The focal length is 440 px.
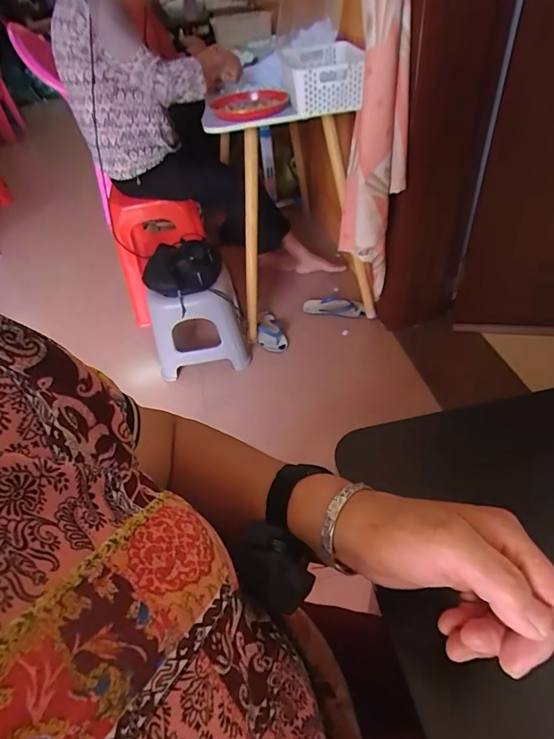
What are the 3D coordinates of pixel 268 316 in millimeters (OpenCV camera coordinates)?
(-34, -206, 1719)

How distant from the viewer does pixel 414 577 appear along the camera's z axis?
0.228 meters

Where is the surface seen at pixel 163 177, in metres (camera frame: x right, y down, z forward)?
(-0.357, -0.599, 1.385)

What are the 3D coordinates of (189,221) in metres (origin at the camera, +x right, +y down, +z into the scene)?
(-0.307, -0.518, 1.549)

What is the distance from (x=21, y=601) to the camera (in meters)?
0.170

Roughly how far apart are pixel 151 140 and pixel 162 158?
0.194 ft

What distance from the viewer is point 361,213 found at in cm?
122.5

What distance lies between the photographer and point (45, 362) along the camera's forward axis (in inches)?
9.66

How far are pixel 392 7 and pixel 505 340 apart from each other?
44.31 inches

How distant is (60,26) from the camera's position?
1.146m

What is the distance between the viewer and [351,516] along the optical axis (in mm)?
255

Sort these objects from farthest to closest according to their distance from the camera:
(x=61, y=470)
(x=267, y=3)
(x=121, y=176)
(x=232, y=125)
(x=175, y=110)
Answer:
1. (x=267, y=3)
2. (x=175, y=110)
3. (x=121, y=176)
4. (x=232, y=125)
5. (x=61, y=470)

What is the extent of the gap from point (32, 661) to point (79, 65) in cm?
145.5

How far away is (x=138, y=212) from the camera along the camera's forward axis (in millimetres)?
1480

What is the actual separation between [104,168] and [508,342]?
4.852 feet

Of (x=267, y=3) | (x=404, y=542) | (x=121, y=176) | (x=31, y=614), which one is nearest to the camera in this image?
(x=31, y=614)

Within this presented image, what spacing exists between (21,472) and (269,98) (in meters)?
1.335

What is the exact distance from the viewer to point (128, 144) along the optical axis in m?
1.329

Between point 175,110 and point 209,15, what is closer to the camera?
point 175,110

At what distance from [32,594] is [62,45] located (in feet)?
4.783

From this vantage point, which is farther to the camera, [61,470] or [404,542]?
[404,542]

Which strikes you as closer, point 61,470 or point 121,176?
point 61,470

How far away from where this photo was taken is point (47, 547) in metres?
0.189
